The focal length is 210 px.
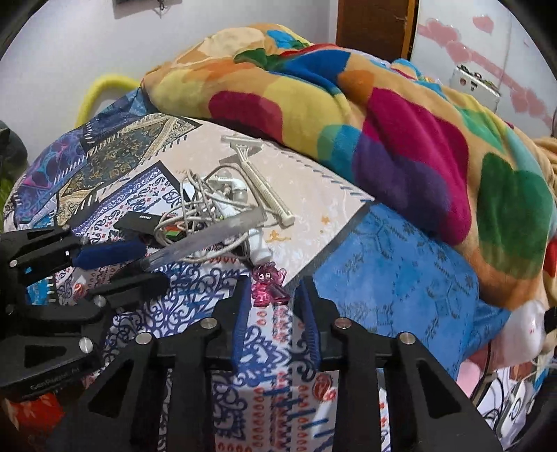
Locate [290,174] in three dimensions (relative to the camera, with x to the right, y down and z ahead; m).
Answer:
(0.016, -0.049, 0.182)

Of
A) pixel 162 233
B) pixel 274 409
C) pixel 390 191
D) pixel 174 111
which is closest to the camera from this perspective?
pixel 274 409

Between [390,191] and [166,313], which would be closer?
[166,313]

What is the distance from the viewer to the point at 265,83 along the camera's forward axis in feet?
0.820

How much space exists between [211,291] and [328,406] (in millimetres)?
99

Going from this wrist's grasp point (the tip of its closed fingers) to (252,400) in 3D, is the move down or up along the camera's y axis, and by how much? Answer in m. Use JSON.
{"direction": "down", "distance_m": 0.055}

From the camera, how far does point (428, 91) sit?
17.6cm

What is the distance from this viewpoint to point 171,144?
0.227m

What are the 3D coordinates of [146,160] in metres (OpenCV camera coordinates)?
(-0.149, -0.082, 0.215)

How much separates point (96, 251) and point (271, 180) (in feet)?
0.476

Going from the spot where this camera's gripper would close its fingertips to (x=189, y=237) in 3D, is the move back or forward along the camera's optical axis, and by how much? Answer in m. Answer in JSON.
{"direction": "back", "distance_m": 0.028}

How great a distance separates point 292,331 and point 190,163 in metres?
0.179

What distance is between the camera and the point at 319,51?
26.9cm

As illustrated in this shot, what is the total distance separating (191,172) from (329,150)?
149mm

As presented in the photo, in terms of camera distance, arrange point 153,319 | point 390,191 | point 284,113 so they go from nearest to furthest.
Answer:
point 153,319 < point 390,191 < point 284,113

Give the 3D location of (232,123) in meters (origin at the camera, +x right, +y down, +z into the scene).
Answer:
(-0.057, -0.152, 0.276)

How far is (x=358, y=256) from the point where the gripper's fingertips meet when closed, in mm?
60

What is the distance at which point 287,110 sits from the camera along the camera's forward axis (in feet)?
0.785

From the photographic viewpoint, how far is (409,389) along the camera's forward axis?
0.134 feet

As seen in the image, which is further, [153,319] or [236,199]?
[236,199]

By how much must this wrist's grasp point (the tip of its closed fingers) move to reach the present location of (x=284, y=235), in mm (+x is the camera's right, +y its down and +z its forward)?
(7, -33, 19)

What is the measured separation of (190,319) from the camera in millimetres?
116

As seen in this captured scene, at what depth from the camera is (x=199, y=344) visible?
6.5 centimetres

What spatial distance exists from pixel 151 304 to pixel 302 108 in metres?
0.258

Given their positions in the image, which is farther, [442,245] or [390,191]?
[390,191]

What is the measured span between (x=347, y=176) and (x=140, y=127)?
334 mm

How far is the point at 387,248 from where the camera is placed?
5.44 inches
